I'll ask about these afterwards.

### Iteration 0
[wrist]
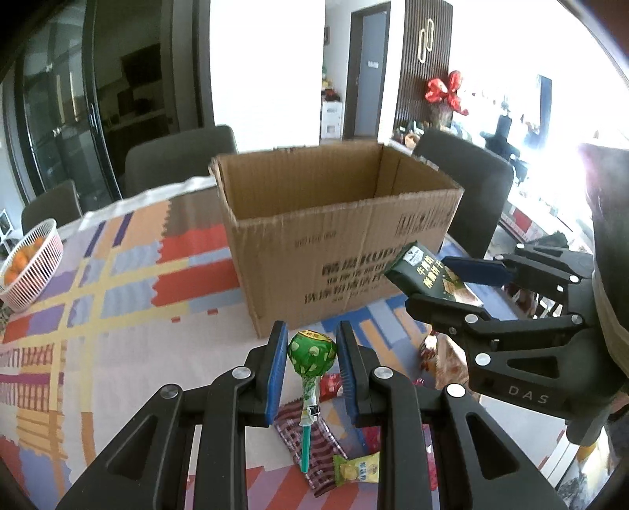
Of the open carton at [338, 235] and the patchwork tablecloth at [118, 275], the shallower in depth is the open carton.
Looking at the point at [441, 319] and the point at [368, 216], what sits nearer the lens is the point at [441, 319].
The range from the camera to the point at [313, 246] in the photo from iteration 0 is 18 centimetres.

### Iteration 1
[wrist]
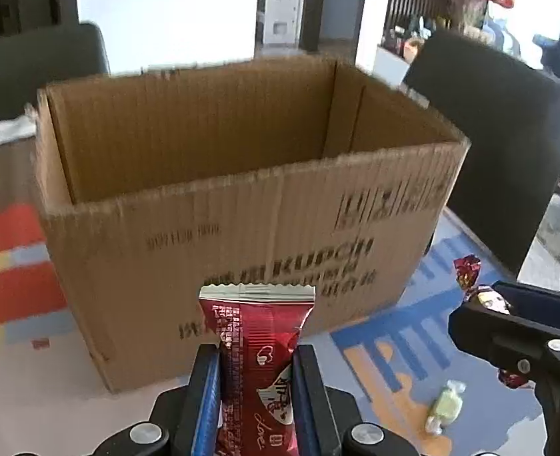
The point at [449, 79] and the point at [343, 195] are 68 centimetres apart.
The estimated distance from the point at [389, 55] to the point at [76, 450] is 253 centimetres.
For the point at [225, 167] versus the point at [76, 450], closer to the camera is the point at [76, 450].
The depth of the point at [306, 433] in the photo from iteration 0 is 10 centimetres.
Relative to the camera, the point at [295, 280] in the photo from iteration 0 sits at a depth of 20 centimetres.
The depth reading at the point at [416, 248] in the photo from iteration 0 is 16 centimetres.
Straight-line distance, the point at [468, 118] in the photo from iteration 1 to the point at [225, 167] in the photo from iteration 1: 58 centimetres.
